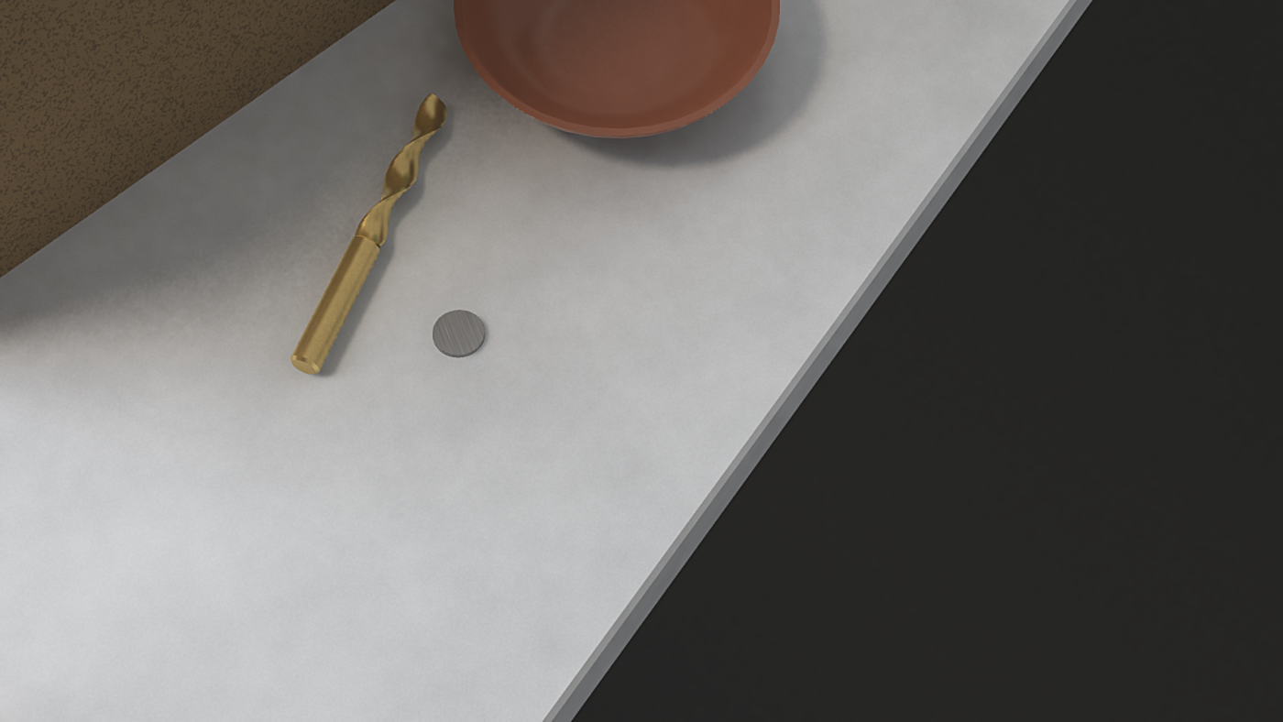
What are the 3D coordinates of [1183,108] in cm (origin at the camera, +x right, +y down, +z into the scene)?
(51.5, -24.0, 180.9)

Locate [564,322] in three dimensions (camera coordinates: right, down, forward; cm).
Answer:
(-2.7, -1.4, 67.0)

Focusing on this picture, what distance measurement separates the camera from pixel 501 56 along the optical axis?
71.1cm

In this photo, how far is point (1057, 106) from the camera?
1.807 m

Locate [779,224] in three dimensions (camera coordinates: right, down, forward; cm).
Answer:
(5.0, -4.9, 69.1)

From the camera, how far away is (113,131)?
66.6 cm

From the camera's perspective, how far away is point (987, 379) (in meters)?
1.667

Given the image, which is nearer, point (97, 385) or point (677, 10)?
point (97, 385)

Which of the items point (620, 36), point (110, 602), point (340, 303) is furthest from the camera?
point (620, 36)

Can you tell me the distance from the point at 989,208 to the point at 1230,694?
1.603 ft

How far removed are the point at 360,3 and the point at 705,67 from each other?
0.133 metres

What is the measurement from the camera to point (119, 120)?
664 millimetres

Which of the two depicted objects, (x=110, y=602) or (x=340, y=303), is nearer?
(x=110, y=602)

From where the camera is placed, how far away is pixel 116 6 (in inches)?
24.55

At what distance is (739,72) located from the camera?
0.701 metres

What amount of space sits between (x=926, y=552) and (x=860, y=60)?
0.917 metres

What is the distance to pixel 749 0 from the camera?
718 millimetres

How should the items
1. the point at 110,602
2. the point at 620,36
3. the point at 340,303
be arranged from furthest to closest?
the point at 620,36
the point at 340,303
the point at 110,602

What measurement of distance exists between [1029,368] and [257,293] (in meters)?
1.107

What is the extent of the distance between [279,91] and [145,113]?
60 millimetres

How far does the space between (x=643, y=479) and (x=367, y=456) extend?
94mm

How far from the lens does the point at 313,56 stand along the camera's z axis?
723 millimetres
